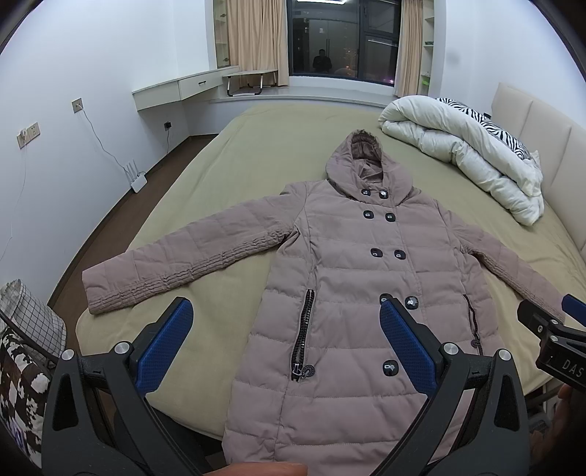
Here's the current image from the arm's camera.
Q1. How far is the long mauve padded coat at (351, 278) from where the picture was taken?
1: 16.0 inches
2: 8.5 inches
A1. 1

Q2. Depth estimate for the spot at (329, 349), please.
1: 47.6 inches
2: 12.5 inches
3: 6.4 inches
4: 24.4 inches
A2. 2

Q3. Which has the lower depth value, the spot at (381, 96) or the rolled white duvet at (465, 146)?
1: the spot at (381, 96)
2: the rolled white duvet at (465, 146)
A3. 2

Q4. What depth would a depth sensor at the camera report for the bed at (234, 153)?
1: 58.3 inches
2: 32.6 inches
3: 18.2 inches
4: 104.4 inches
A4. 2

